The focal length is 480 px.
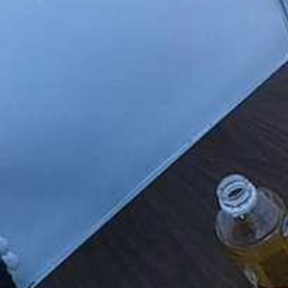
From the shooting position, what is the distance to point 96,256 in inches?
26.60

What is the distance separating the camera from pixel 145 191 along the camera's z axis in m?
0.716

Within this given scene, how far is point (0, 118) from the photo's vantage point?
63.4 cm

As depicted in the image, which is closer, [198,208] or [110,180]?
[198,208]

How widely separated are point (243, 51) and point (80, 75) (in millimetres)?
289

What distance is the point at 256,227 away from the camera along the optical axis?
0.382 meters

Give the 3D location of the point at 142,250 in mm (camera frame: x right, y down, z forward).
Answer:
(-2, 145, 637)

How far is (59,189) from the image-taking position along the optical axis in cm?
71.2

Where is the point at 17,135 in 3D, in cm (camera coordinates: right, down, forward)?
(-17.7, -1.3, 65.3)

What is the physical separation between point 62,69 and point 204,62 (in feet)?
0.772

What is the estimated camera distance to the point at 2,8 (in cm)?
58.7

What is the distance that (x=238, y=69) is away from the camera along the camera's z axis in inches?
31.29

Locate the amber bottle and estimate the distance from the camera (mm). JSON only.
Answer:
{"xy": [264, 253], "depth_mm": 387}

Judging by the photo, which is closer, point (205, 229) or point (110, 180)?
point (205, 229)

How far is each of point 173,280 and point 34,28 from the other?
0.374 meters

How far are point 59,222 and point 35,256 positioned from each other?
69 mm

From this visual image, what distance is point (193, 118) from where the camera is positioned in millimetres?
783
